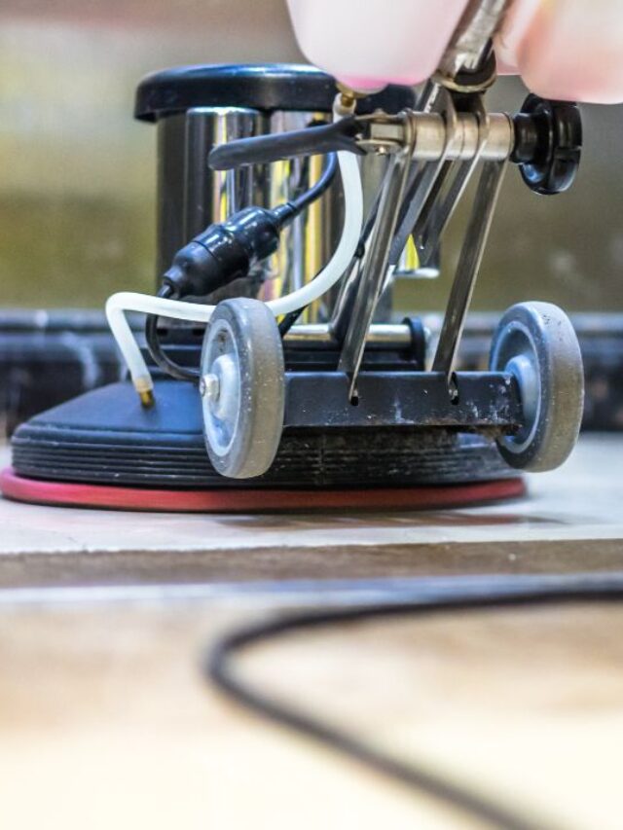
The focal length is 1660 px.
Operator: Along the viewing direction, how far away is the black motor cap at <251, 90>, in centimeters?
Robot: 142.3 cm
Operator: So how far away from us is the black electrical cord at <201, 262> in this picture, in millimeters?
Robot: 1335 mm
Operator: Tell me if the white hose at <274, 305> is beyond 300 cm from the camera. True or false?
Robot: false
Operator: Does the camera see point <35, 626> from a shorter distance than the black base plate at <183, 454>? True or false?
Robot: true
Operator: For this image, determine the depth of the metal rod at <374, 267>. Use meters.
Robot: 1.252 m
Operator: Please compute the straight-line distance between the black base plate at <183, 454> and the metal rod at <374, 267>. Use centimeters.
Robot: 22.3 cm
